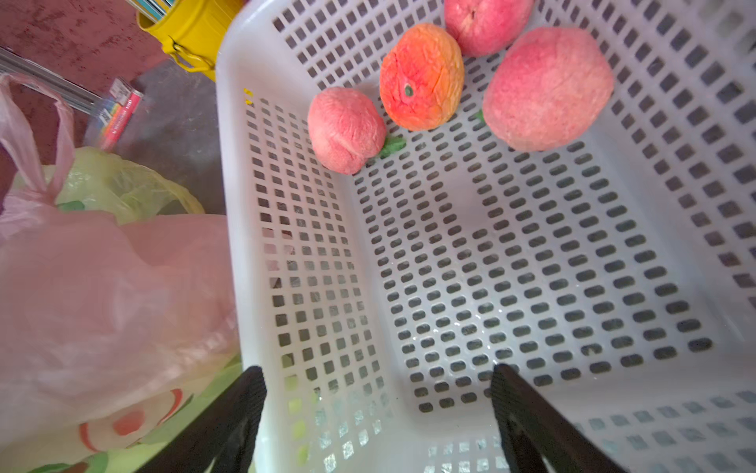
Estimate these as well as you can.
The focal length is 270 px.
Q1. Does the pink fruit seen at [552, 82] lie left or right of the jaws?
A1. Right.

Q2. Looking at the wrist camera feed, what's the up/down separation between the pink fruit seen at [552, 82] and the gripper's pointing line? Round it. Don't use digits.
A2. Up nine centimetres.

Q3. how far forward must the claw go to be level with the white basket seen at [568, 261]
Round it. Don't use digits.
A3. Nine centimetres.

